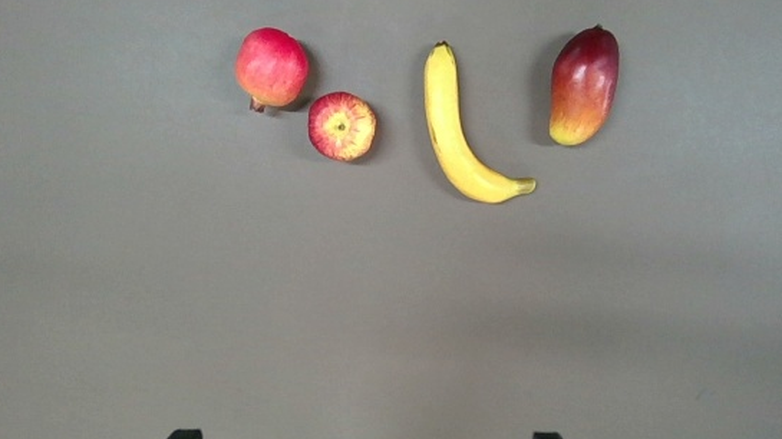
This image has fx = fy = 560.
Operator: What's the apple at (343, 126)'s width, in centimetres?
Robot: about 7 cm
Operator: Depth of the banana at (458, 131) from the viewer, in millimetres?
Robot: about 605 mm
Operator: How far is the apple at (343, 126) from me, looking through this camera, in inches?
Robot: about 23 in
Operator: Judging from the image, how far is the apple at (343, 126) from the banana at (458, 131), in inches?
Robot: about 5 in
